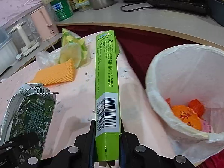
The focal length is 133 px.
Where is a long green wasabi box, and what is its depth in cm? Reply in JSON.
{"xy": [107, 80], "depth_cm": 10.9}
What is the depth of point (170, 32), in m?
0.329
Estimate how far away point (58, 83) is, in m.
0.354
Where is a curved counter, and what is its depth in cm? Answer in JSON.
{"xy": [149, 20], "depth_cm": 41.1}
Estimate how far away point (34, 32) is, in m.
0.912
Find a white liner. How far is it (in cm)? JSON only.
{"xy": [150, 76], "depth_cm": 24.5}
